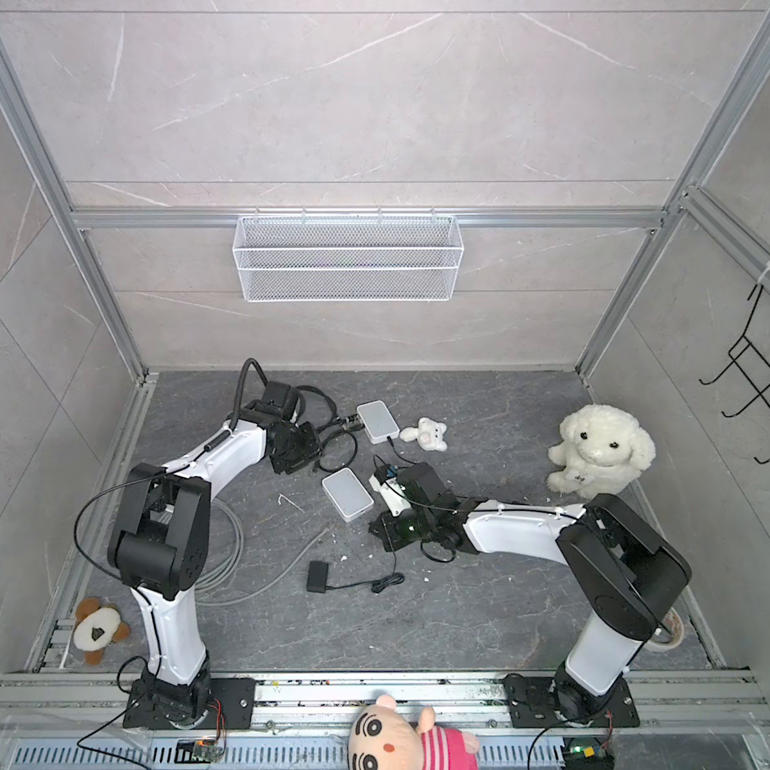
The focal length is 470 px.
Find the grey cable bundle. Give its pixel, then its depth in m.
(240, 544), 0.910 m
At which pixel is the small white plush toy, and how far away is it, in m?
(428, 434), 1.054 m
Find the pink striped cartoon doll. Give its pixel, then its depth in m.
(384, 735), 0.657 m
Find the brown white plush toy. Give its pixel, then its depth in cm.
(100, 627), 79.6 cm
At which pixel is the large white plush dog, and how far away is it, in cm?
(600, 453), 87.0 cm
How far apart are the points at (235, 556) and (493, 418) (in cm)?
67.2
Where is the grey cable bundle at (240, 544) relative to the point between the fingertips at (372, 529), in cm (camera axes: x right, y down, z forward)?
-25.7, 2.5, -1.8
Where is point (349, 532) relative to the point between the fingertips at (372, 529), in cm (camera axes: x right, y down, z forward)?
-4.6, 1.1, 1.8
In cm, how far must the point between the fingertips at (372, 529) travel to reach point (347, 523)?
5.6
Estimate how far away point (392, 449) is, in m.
1.063
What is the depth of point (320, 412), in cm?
114.9
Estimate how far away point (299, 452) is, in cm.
85.5
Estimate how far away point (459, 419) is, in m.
1.129
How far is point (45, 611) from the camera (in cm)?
89.5
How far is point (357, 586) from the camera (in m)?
0.870
